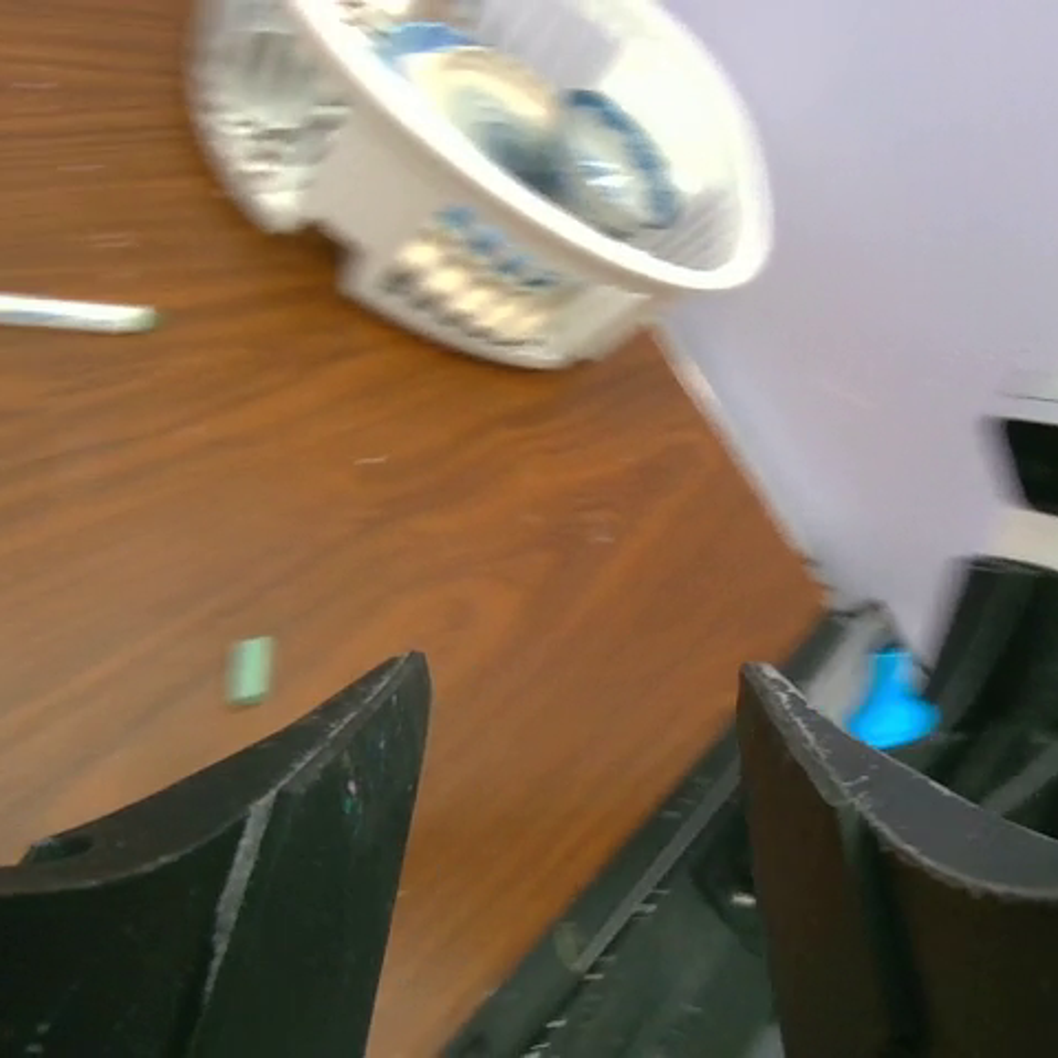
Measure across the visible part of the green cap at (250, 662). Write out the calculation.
Physical size ≈ 3.3 cm
Edge pixels: (247, 703), (252, 637)
Size in the image = sqrt((252 - 247)^2 + (703 - 637)^2) = 66 px
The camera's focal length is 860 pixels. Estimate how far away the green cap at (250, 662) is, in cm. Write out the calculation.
Distance = focal length * physical size / size in the image = 860 * 3.3 / 66 = 43.0 cm
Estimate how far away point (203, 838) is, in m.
0.073
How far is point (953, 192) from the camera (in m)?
0.691
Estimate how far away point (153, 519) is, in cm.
42.6
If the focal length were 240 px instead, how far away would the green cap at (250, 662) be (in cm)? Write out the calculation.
Distance = focal length * physical size / size in the image = 240 * 3.3 / 66 = 12.0 cm
